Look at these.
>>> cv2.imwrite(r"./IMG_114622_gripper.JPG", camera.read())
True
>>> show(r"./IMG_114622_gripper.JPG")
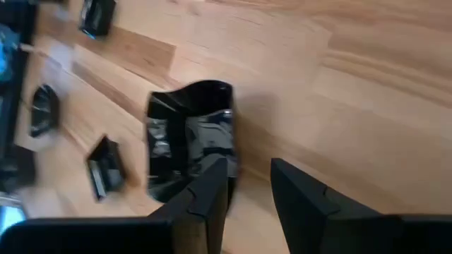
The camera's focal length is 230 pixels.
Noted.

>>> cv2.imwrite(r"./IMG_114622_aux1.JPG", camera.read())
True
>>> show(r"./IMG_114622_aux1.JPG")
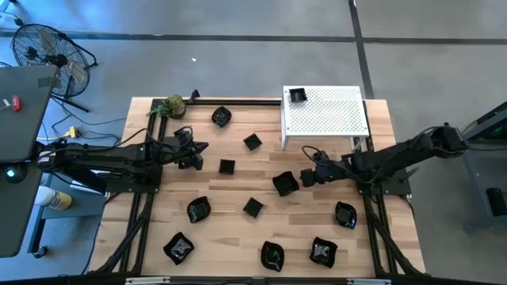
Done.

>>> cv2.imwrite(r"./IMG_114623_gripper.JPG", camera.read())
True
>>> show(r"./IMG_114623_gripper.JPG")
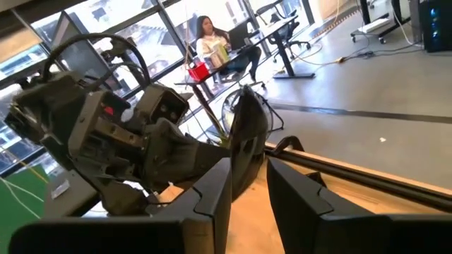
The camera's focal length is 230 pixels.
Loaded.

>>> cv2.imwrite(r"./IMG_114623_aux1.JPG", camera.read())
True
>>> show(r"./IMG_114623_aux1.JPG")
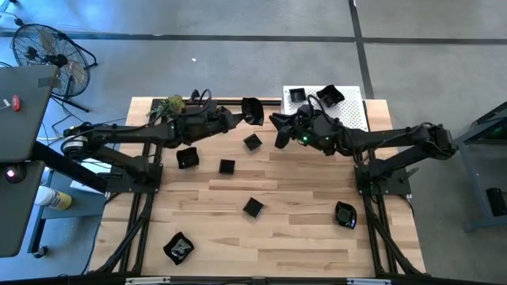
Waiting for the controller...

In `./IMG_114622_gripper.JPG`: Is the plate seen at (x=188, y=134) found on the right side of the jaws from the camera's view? no
